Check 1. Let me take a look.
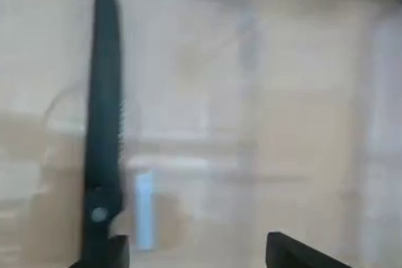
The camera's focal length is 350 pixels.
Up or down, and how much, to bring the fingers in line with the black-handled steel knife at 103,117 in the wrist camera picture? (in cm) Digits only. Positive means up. +2.9
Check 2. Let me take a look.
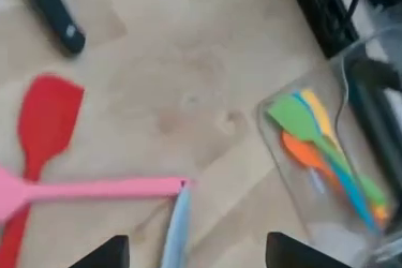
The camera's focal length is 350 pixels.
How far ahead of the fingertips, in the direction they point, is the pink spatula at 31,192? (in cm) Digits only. 11.4
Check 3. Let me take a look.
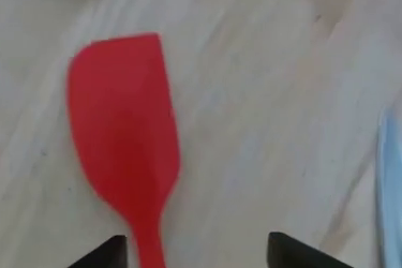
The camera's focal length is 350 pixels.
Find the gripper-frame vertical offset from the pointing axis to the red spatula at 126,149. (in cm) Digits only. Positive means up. +2.3
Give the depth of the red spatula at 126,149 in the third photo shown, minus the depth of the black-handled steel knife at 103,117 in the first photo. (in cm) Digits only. -3.8
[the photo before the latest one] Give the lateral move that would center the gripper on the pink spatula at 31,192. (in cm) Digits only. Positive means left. +9.6
